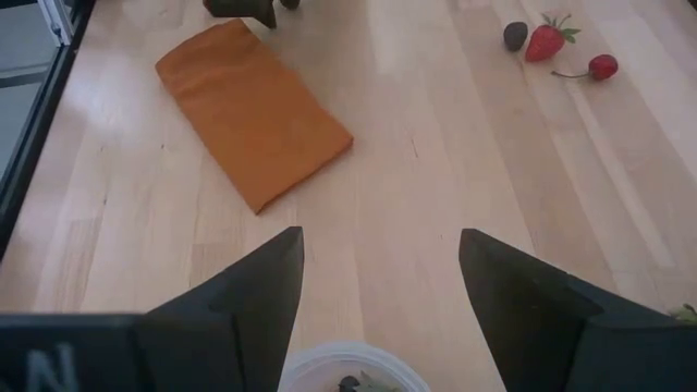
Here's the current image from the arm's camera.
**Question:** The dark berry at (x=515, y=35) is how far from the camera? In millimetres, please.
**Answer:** 361

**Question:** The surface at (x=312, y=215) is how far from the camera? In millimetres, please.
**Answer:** 309

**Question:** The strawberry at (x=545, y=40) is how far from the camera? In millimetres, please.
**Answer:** 344

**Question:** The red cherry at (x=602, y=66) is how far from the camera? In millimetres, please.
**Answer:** 330

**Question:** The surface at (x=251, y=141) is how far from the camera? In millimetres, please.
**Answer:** 344

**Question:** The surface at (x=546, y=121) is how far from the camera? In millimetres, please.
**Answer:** 326

